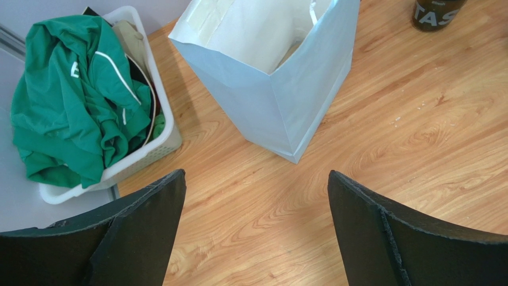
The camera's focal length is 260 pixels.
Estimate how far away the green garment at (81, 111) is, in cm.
38.8
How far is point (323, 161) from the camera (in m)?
0.436
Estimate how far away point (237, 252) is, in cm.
42.1
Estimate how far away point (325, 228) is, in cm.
40.1
